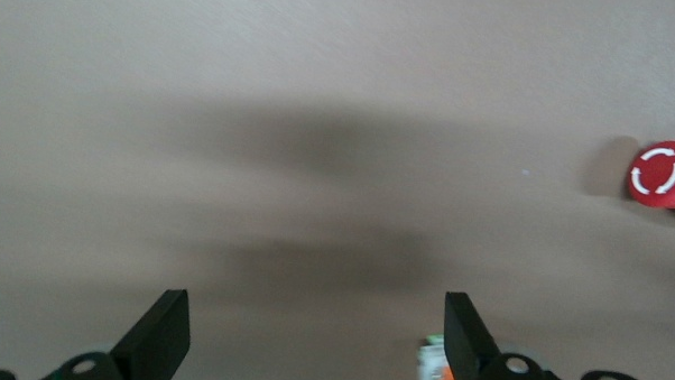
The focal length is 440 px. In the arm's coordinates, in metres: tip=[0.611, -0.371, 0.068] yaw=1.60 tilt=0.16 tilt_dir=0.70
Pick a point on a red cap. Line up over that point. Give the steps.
Red cap: pixel (664, 174)
Where the gripper would land: (312, 220)
Error right in the image ~ 0.189 m
Error up in the image ~ 0.022 m
Image right, in the arm's axes = (cos(yaw), sin(yaw)) = (cos(1.60), sin(1.60)) = (-0.029, 1.000)
Image up, in the arm's axes = (-sin(yaw), cos(yaw)) = (-1.000, -0.029)
Move = error right * image right + error up * image up = 0.189 * (-0.029, 1.000) + 0.022 * (-1.000, -0.029) = (-0.027, 0.188) m
New position = tip + move = (0.611, -0.371) + (-0.027, 0.188) = (0.584, -0.183) m
Length of the move = sqrt((-0.027)**2 + 0.188**2) = 0.190 m
Lined up before the move (within 0.02 m)? 0.190 >= 0.02, so no
